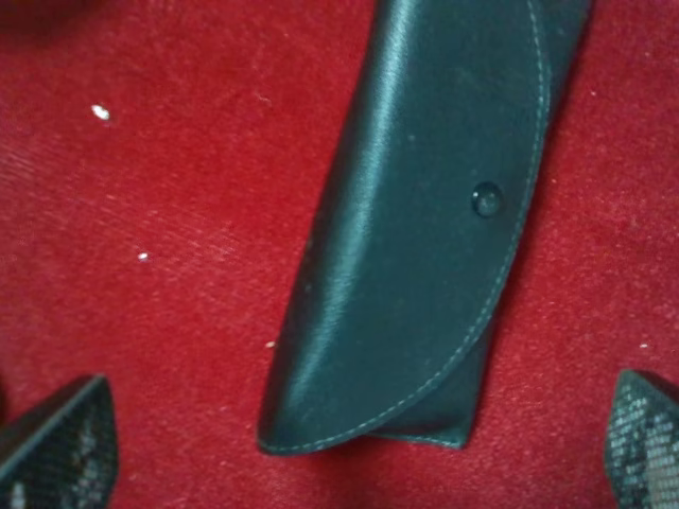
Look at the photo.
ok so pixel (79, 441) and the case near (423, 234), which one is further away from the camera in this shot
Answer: the case near (423, 234)
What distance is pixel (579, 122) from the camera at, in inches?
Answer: 8.6 inches
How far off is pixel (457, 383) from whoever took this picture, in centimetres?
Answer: 20.3 centimetres
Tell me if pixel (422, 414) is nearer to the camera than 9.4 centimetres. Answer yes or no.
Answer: no
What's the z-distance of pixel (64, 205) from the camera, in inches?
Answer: 8.7 inches
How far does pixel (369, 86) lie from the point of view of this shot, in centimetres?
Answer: 17.9 centimetres
